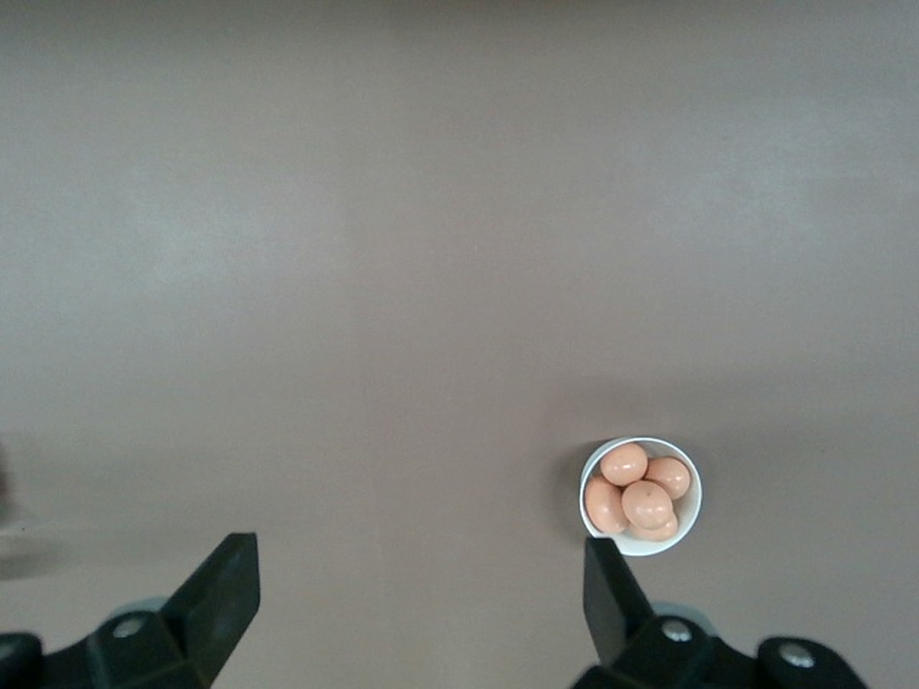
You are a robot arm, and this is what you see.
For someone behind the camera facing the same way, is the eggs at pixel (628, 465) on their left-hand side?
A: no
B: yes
A
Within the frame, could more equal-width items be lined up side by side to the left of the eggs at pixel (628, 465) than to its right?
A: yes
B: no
A
